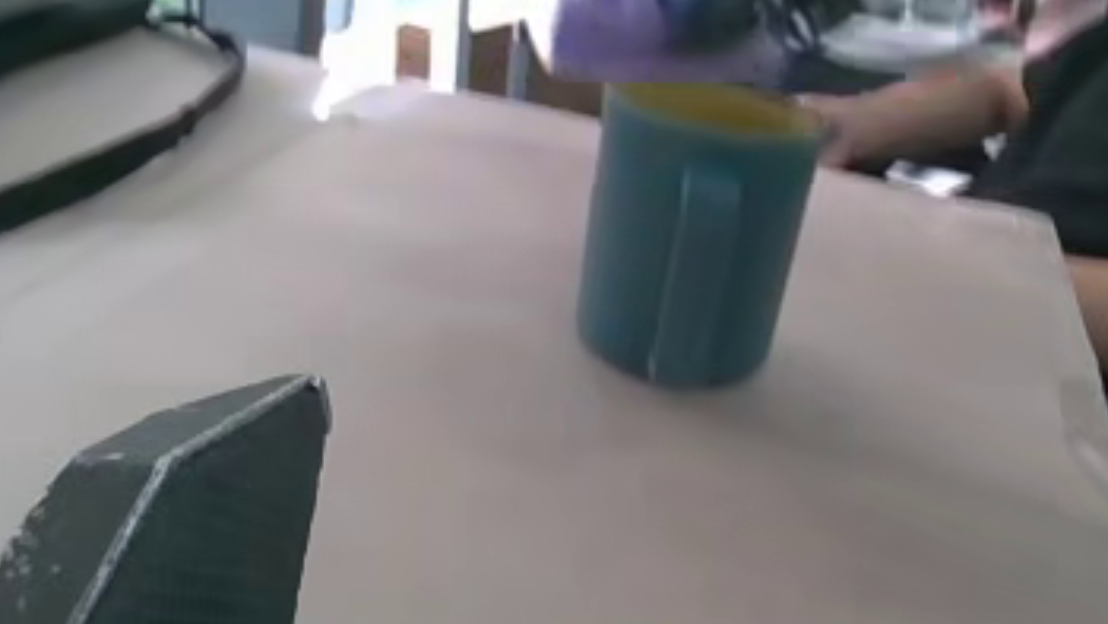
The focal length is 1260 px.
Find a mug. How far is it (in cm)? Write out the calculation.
Pixel: (704, 163)
Endpoints: (591, 222), (795, 249)
Size in pixels = sqrt((795 - 591)**2 + (249 - 222)**2) = 206 px
Physical size ~ 6.8 cm
Depth = focal length * physical size / size in pixels = 1260 * 6.8 / 206 = 41.6 cm
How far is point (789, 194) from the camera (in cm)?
40.2
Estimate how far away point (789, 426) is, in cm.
42.2
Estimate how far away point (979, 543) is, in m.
0.374
